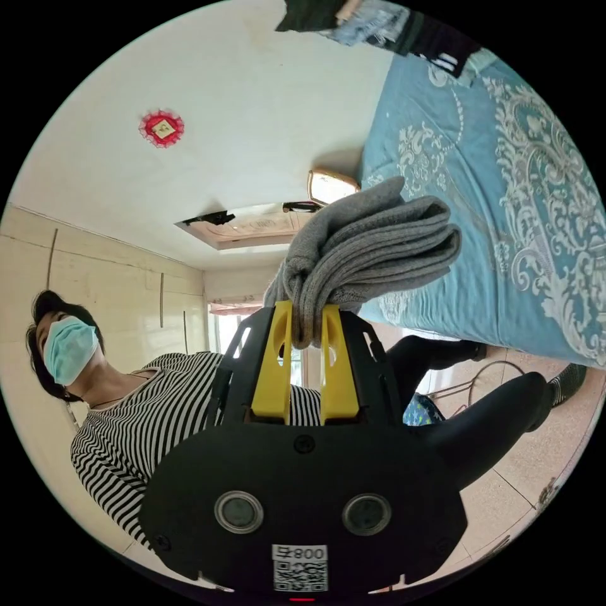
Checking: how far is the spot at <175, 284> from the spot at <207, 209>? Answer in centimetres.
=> 202.5 centimetres
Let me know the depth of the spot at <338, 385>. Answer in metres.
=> 0.068 metres
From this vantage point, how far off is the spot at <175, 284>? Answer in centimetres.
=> 265.7 centimetres
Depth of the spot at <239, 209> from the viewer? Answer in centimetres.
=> 152.5 centimetres
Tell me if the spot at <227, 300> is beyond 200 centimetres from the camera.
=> Yes
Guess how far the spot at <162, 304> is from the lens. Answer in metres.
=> 2.372 metres
